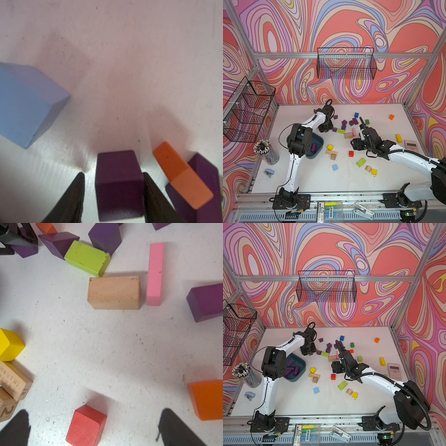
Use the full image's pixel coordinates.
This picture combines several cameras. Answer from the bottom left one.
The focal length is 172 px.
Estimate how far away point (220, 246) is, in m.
0.206
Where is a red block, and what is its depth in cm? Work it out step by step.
Position in the image: (86, 430)
Edge pixels: (70, 424), (101, 434)
Size in the image = √((101 - 70)² + (434 - 424)²) = 33 px
Real size ≈ 3.3 cm
Distance = focal length × real size / size in the image = 172 × 3.3 / 33 = 17.2 cm
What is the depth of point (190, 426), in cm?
17.4
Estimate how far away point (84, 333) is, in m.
0.232
